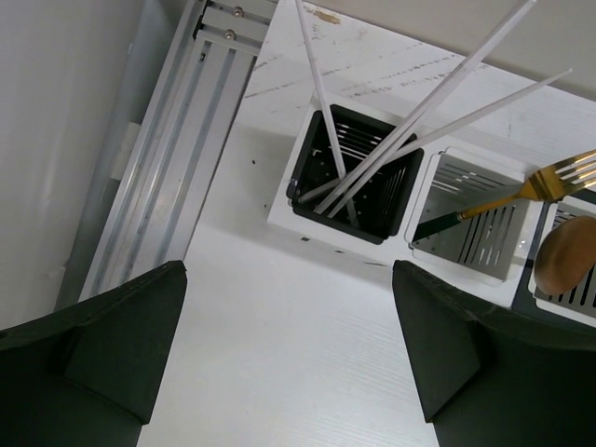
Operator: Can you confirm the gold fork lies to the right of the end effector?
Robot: Yes.
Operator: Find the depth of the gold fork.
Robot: 0.251m.
